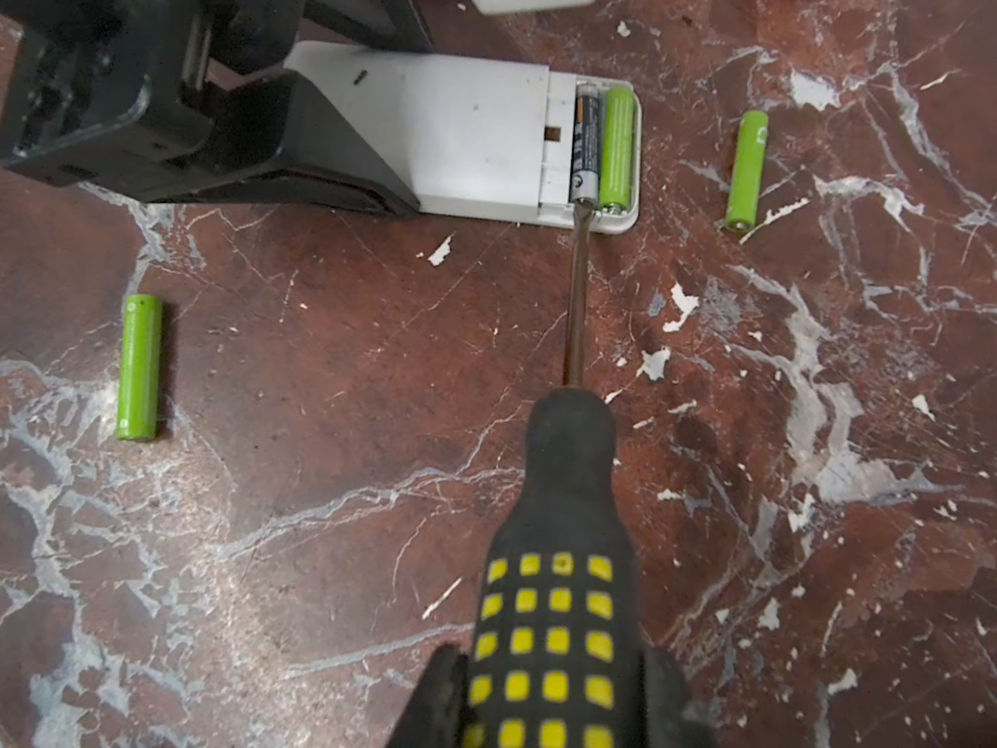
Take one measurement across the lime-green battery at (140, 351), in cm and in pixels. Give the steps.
True size ~ 4.3 cm
Edges: (136, 440), (144, 294)
Size in the image = sqrt((144 - 136)**2 + (440 - 294)**2) = 146 px
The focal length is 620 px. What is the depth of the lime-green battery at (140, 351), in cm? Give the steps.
Distance from the camera = focal length * true size / size in the image = 620 * 4.3 / 146 = 18.3 cm
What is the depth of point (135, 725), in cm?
17.7
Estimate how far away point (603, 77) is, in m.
0.240
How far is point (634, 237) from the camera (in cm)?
22.4
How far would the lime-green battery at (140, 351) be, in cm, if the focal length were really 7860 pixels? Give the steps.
Distance from the camera = focal length * true size / size in the image = 7860 * 4.3 / 146 = 231.5 cm
